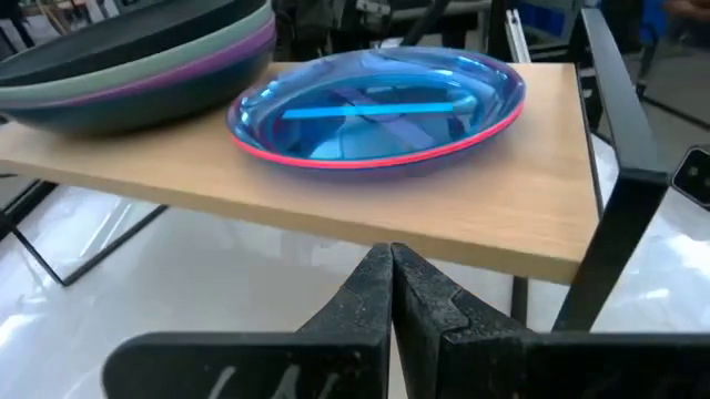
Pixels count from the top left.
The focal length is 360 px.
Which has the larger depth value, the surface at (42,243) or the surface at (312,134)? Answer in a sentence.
Depth comparison of the surface at (42,243) and the surface at (312,134): the farther is the surface at (42,243).
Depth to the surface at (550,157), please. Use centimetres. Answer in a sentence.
The surface at (550,157) appears at a camera distance of 16.0 cm.
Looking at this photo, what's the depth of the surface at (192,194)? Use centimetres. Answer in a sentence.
The range from the camera to the surface at (192,194) is 17.2 cm.
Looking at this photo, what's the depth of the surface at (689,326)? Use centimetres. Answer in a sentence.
The surface at (689,326) sits 24.2 cm from the camera.
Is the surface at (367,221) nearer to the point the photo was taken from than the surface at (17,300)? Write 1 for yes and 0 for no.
1
